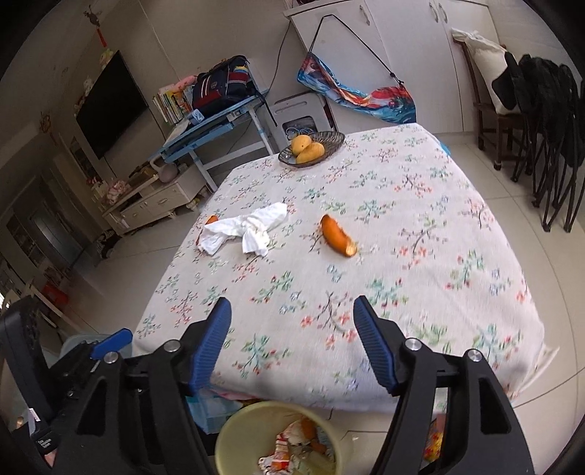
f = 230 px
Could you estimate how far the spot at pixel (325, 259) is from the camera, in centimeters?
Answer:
24.0 centimeters.
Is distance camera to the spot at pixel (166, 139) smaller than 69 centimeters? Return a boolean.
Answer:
False
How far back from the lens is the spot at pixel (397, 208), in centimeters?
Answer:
25.1 centimeters.
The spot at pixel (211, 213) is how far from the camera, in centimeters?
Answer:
43.9 centimeters.
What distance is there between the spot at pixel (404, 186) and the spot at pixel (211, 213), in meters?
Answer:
0.362 meters.
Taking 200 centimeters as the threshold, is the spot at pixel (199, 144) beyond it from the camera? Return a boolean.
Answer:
False
